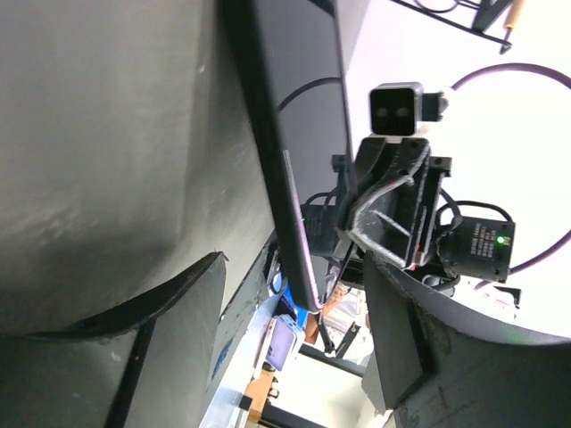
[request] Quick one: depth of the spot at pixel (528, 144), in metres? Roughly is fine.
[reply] 0.62 metres.
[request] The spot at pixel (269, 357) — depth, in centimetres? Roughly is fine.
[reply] 89 centimetres.
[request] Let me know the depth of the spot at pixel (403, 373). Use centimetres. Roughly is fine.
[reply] 9 centimetres.
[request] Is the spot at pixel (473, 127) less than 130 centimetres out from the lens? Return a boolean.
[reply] True
